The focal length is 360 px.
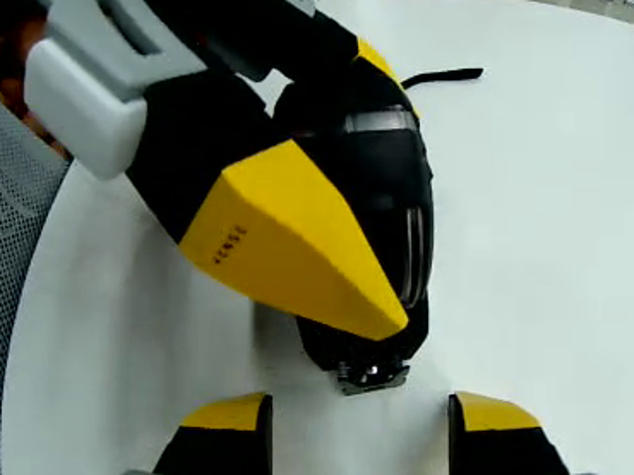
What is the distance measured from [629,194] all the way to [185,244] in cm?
24.4

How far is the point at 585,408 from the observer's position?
10.7 cm

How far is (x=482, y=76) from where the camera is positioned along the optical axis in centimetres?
24.7

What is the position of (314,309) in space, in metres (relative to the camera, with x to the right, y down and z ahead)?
(-0.001, 0.015, 0.074)

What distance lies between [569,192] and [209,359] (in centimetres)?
20.8

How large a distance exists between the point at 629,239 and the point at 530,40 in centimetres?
26.1

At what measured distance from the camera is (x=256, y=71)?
0.134m

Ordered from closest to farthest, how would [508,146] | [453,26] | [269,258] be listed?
[269,258], [508,146], [453,26]

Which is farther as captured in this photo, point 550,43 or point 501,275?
point 550,43

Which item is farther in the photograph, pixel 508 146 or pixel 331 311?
pixel 508 146

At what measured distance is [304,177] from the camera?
0.069 m

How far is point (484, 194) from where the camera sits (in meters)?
0.178

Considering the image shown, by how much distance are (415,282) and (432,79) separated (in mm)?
206

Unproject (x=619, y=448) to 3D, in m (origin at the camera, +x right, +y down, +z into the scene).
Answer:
(0.122, 0.092, 0.092)

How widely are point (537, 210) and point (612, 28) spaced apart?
0.484m

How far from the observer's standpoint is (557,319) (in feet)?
0.435

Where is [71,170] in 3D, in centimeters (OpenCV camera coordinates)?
(-19.8, -5.0, 23.8)

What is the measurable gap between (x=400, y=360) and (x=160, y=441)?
0.104 metres

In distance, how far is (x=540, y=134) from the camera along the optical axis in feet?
0.664

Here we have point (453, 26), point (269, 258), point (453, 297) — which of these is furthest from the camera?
point (453, 26)

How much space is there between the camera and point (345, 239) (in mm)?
70

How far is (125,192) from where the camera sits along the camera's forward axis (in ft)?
0.691

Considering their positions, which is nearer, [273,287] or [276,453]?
[273,287]
